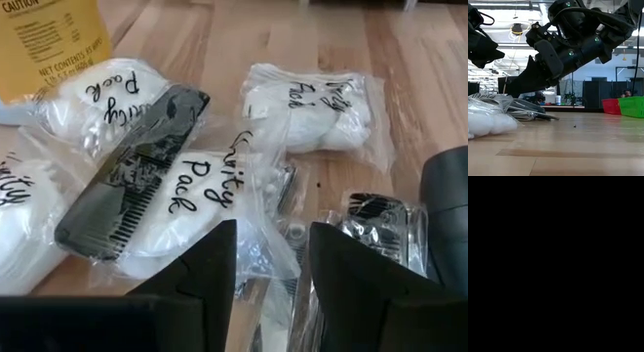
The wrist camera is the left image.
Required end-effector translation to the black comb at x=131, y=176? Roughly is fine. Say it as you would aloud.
left by six centimetres, up by zero centimetres and forward by four centimetres
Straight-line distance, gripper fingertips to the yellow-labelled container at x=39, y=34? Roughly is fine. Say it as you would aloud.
eighteen centimetres
